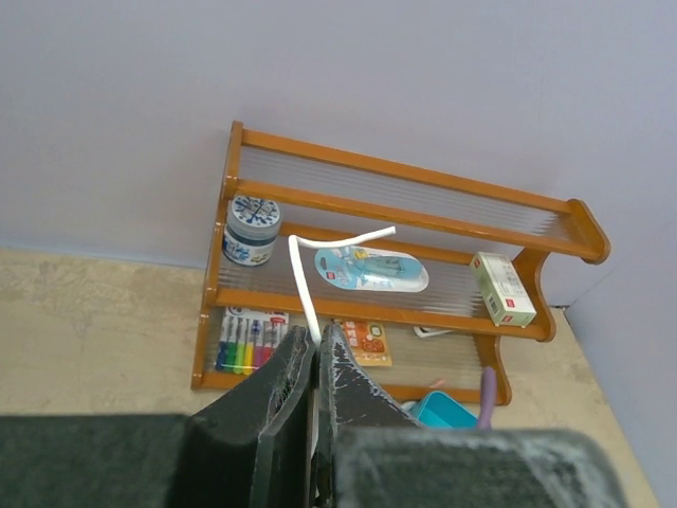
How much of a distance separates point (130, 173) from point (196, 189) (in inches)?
3.29

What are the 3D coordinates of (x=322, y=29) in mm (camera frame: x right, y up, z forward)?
(-17, 235, 475)

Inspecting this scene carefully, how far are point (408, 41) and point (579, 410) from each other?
68.4 cm

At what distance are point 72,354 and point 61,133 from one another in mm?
276

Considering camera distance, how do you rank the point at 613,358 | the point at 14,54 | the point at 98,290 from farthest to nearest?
1. the point at 613,358
2. the point at 98,290
3. the point at 14,54

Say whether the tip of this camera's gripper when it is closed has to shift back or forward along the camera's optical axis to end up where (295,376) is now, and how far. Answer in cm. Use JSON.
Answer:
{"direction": "back", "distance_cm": 5.0}

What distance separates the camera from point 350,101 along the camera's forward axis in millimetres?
543

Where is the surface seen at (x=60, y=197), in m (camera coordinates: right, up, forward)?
(-0.371, 0.076, 0.608)

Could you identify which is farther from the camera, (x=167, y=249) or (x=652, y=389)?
(x=652, y=389)

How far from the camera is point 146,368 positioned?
23.78 inches

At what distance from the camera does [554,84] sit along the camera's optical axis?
554 mm

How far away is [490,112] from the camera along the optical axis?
575 mm

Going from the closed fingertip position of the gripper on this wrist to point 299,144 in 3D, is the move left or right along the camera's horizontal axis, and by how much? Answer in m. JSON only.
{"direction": "left", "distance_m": 0.039}

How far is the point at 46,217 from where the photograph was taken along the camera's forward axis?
630mm

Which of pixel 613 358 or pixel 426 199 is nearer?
pixel 426 199

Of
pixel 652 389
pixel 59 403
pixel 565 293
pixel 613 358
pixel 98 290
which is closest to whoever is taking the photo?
pixel 59 403

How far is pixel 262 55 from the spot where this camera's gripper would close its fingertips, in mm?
426

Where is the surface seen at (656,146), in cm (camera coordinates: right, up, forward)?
(46.2, 15.6, 65.1)

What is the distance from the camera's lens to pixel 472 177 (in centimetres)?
65.3

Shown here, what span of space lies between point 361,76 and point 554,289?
2.116ft

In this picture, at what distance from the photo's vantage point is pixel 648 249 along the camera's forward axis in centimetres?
82.6

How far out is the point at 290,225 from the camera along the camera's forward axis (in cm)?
64.0

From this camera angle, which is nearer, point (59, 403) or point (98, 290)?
point (59, 403)

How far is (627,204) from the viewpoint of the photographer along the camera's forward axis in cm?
74.1

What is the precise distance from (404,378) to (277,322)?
221 mm

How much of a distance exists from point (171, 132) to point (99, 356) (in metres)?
0.30

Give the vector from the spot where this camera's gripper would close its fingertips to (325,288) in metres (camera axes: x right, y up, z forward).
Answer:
(-0.011, -0.018, 0.442)
